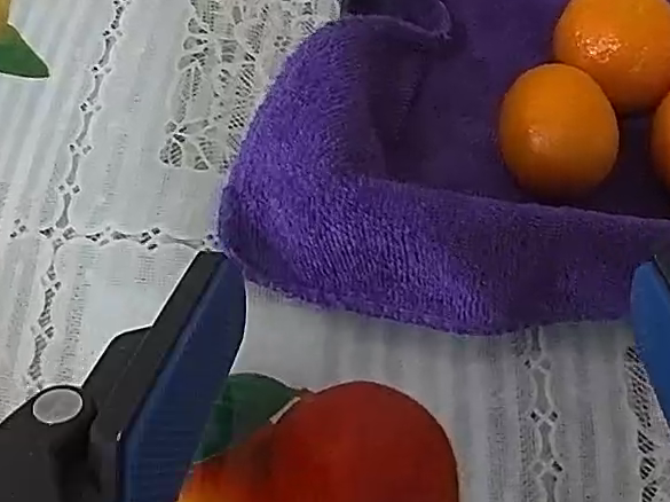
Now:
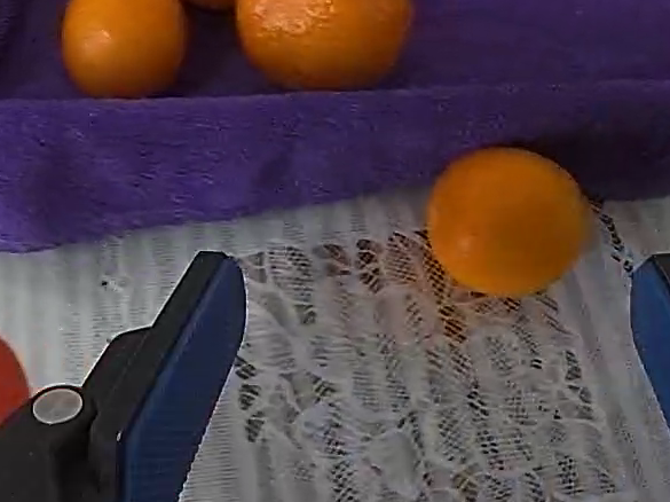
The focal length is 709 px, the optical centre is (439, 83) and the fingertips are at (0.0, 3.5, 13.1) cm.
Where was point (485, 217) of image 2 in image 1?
out of view
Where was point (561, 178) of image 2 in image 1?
out of view
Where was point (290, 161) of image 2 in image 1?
out of view
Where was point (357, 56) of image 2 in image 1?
out of view
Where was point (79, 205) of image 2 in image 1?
[543, 301]
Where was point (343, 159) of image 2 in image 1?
out of view
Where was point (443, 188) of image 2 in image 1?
out of view
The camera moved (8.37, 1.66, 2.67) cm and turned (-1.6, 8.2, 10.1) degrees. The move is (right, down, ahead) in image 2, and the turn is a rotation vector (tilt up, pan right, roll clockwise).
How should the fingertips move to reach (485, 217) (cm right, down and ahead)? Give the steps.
In image 1: out of view, so can't triangulate
Depth by eye ≈ 14.2 cm
Right of the camera = (x - centre x) × depth / focal length = (485 - 439) × 14.2 / 709 = 0.9 cm
Down from the camera = (y - centre y) × depth / focal length = (217 - 83) × 14.2 / 709 = 2.7 cm
Offset = (right, down, depth) - fingertips = (0.9, 2.7, 14.2) - (0.0, 3.5, 13.1) = (0.9, -0.8, 1.1) cm
Between the fingers? maybe
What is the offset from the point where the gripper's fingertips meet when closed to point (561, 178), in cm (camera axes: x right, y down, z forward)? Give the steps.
In image 1: out of view, so can't triangulate
Depth by eye ≈ 15.1 cm
Right of the camera = (x - centre x) × depth / focal length = (561 - 439) × 15.1 / 709 = 2.6 cm
Down from the camera = (y - centre y) × depth / focal length = (178 - 83) × 15.1 / 709 = 2.0 cm
Offset = (right, down, depth) - fingertips = (2.6, 2.0, 15.1) - (0.0, 3.5, 13.1) = (2.6, -1.5, 2.0) cm
Between the fingers? no
